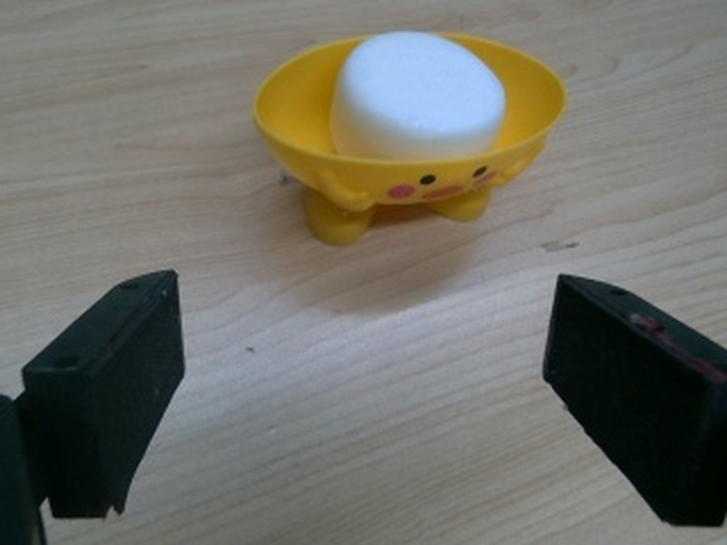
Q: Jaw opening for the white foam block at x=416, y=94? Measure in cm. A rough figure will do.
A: 6
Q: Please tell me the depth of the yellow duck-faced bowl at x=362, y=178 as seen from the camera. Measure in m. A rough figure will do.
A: 0.17
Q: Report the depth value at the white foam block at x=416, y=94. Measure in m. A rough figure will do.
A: 0.18
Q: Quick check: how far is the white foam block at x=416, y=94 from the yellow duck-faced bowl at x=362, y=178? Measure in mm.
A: 38
